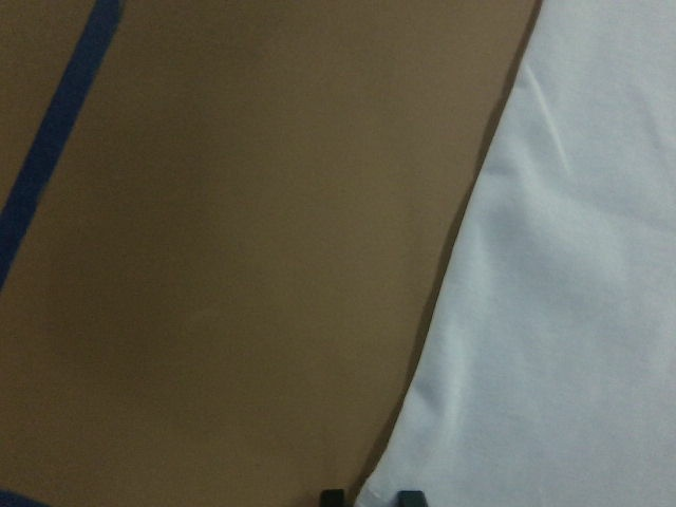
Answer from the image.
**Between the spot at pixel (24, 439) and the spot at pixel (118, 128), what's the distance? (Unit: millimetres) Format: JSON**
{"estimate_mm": 105}

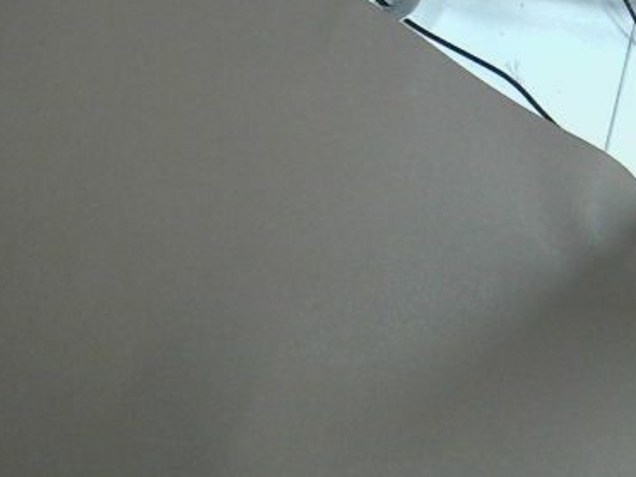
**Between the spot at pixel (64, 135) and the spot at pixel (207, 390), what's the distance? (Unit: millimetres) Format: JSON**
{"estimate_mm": 92}

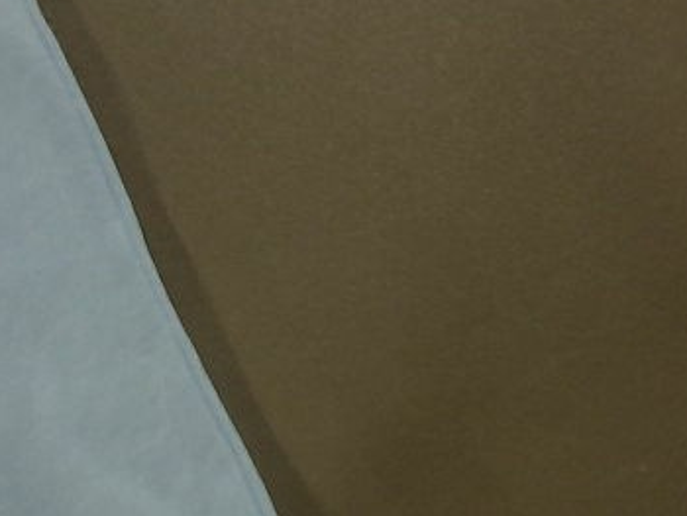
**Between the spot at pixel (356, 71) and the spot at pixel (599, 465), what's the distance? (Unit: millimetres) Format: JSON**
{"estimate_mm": 92}

